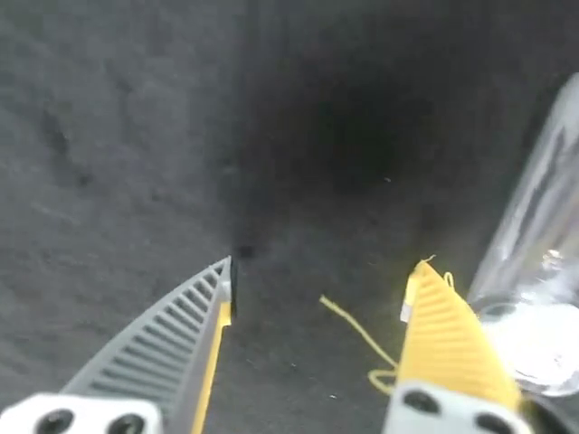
**Question:** Depth of point [452, 270] from the viewer?
[A] 10.5 centimetres
[B] 14.9 centimetres
**Answer:** [B]

**Question:** Guess how far point [64, 66] is from the lens.
[A] 15.3 centimetres
[B] 6.9 centimetres
[C] 22.8 centimetres
[D] 10.3 centimetres
**Answer:** [D]

**Question:** What is the direct line distance between point [100, 261] and point [248, 243]?
[A] 5.0 centimetres
[B] 2.6 centimetres
**Answer:** [A]

**Question:** How much more remote from the camera is point [384, 394] than point [248, 243]?
[A] 9.7 centimetres
[B] 5.5 centimetres
[C] 3.1 centimetres
[D] 17.3 centimetres
**Answer:** [B]

**Question:** closer to camera: point [84, 289] or point [200, 341]?
[A] point [84, 289]
[B] point [200, 341]
**Answer:** [B]

**Question:** camera to point [100, 261] distance pls
[A] 9.0 centimetres
[B] 13.9 centimetres
[C] 21.5 centimetres
**Answer:** [B]

**Question:** distance point [64, 66] and point [84, 289]
[A] 1.9 centimetres
[B] 3.8 centimetres
[C] 7.8 centimetres
**Answer:** [C]

